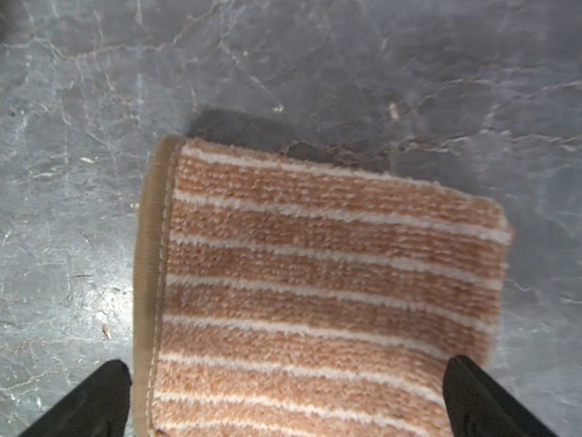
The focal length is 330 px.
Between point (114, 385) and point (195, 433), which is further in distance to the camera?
point (195, 433)

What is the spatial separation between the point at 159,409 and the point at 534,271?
0.471 feet

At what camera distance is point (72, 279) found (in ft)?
0.446

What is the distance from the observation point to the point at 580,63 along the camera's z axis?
110 millimetres

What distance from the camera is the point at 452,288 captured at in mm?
104

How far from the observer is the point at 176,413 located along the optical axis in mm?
112

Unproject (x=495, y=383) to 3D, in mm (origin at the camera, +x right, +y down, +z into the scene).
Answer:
(53, 40, 88)

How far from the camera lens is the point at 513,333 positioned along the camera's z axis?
13.2cm

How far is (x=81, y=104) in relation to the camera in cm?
12.1

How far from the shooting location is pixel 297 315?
107 mm

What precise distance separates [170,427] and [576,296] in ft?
0.512

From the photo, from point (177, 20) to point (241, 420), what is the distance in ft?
0.434

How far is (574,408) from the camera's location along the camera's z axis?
13.7cm

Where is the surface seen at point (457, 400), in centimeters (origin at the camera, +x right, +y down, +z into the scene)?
(4.7, 4.7, 9.4)

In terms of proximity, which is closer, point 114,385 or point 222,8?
point 114,385

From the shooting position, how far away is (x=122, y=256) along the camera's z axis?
0.133 metres

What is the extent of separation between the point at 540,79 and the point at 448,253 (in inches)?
2.62

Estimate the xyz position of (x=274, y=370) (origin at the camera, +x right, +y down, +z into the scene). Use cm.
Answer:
(-0.6, 4.7, 11.0)

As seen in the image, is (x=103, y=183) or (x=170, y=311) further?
(x=103, y=183)

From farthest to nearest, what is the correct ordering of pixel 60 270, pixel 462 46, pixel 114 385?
pixel 60 270
pixel 462 46
pixel 114 385

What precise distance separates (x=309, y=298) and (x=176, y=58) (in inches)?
3.62

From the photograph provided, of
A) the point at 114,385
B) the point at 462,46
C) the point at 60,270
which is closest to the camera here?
the point at 114,385

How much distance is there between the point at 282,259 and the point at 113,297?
80mm
